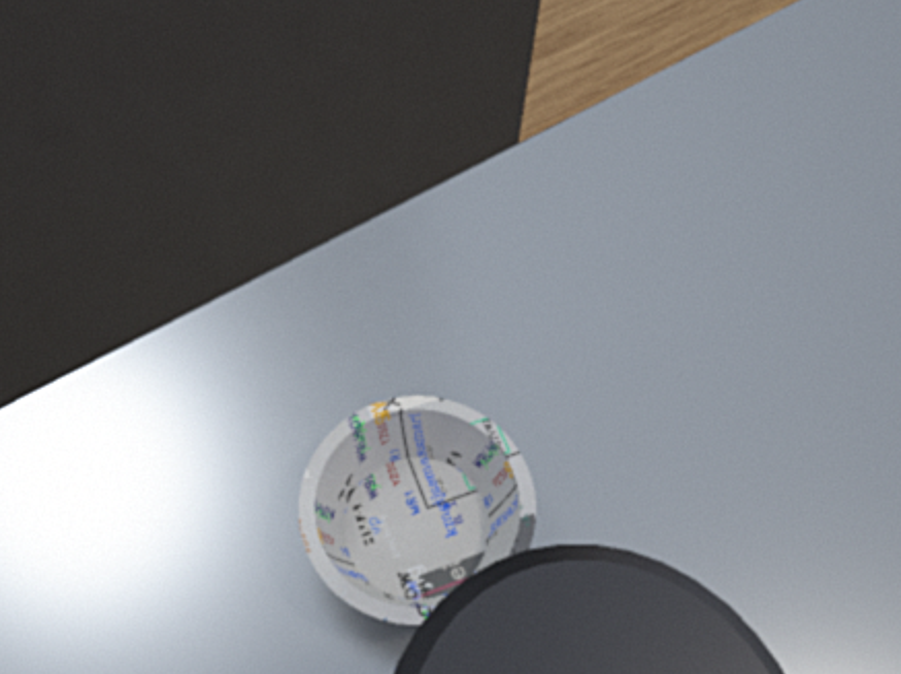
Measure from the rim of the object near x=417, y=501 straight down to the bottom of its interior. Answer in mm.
20
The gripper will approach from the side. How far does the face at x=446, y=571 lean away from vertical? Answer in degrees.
90
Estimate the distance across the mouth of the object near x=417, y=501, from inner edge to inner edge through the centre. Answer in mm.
58
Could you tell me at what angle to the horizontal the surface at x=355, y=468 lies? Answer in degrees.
67
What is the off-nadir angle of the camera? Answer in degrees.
31
